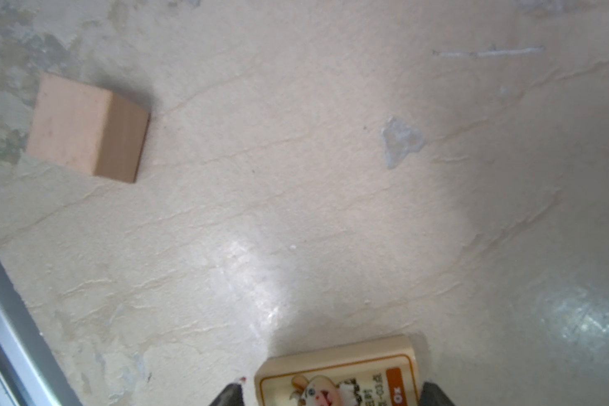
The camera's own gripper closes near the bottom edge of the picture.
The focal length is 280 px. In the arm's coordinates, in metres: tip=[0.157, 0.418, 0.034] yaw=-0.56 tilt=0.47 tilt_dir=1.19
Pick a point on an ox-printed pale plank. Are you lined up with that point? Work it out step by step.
Ox-printed pale plank: pixel (338, 402)
Where the gripper would land: (329, 393)
Error right in the image ≈ 0.004 m
Error up in the image ≈ -0.002 m
Image right, in the arm's axes = (cos(yaw), sin(yaw)) = (cos(-0.56), sin(-0.56)) = (0.847, -0.531)
Image up, in the arm's axes = (-sin(yaw), cos(yaw)) = (0.531, 0.847)
Move = error right · image right + error up · image up = 0.004 · (0.847, -0.531) + (-0.002) · (0.531, 0.847) = (0.002, -0.004) m
Goal = tip + move = (0.157, 0.418) + (0.002, -0.004) = (0.159, 0.414) m
Length of the move = √(0.002² + (-0.004)²) = 0.004 m
Lined up (within 0.02 m)? 0.004 < 0.02, so yes
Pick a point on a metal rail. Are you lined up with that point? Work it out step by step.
Metal rail: pixel (24, 344)
Where the gripper would land: (329, 393)
Error right in the image ≈ -0.143 m
Error up in the image ≈ 0.008 m
Image right, in the arm's axes = (cos(yaw), sin(yaw)) = (cos(-0.56), sin(-0.56)) = (0.847, -0.531)
Image up, in the arm's axes = (-sin(yaw), cos(yaw)) = (0.531, 0.847)
Move = error right · image right + error up · image up = -0.143 · (0.847, -0.531) + 0.008 · (0.531, 0.847) = (-0.117, 0.083) m
Goal = tip + move = (0.157, 0.418) + (-0.117, 0.083) = (0.040, 0.501) m
Length of the move = √((-0.117)² + 0.083²) = 0.143 m
Lined up (within 0.02 m)? 0.143 ≥ 0.02, so no
